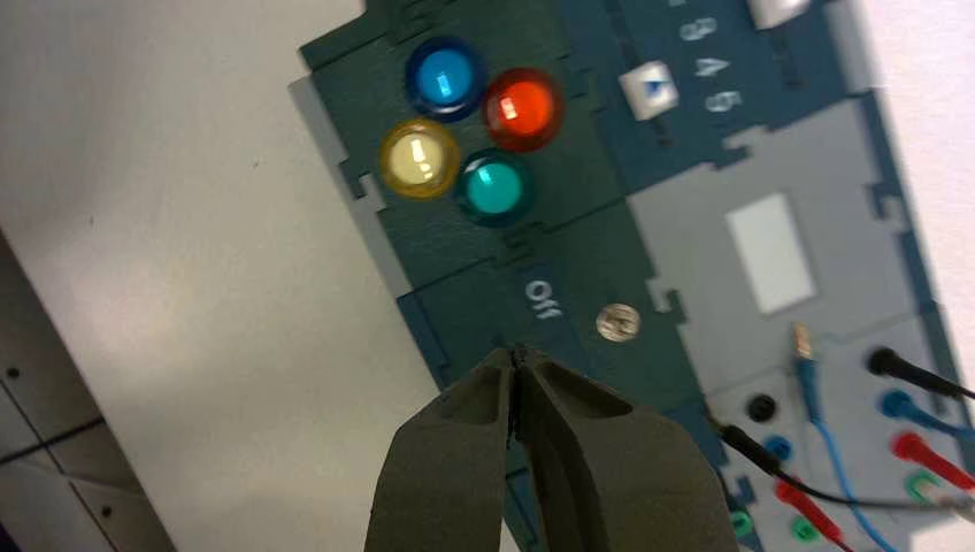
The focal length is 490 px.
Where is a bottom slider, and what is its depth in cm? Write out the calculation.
Location: (647, 91)
Endpoints: (639, 66), (661, 113)
Size in pixels = sqrt((661 - 639)**2 + (113 - 66)**2) = 52 px
Actual size ~ 1.9 cm
Depth = focal length * actual size / size in pixels = 490 * 1.9 / 52 = 17.9 cm
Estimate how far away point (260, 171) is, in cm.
28.9
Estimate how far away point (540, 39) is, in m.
0.19
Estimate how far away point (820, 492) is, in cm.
22.9
